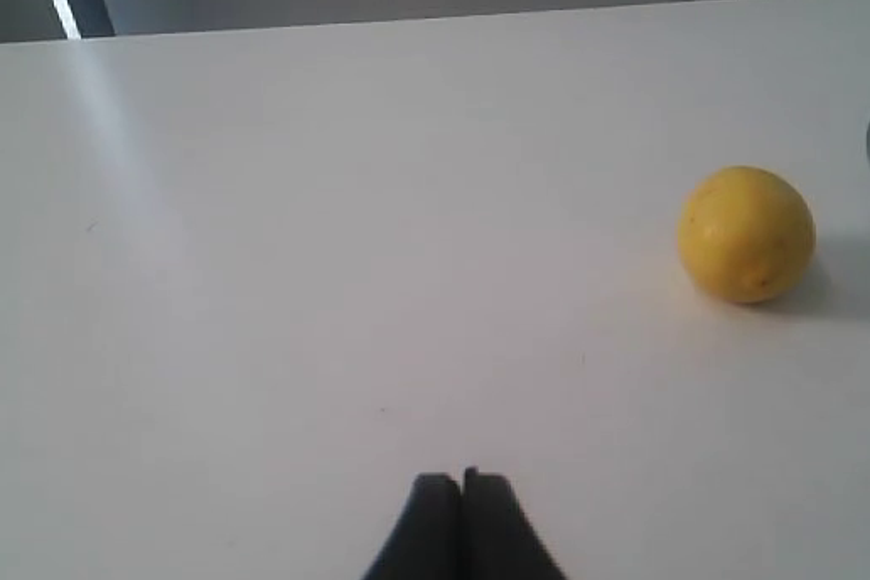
Would the centre of the photo get closer to the lemon if the lemon were nudged slightly leftward?
A. no
B. yes
B. yes
A stop to keep the lemon from being shoved away by the gripper should go on which side of the lemon, right or left, in the camera's view?
A. left
B. right
B. right
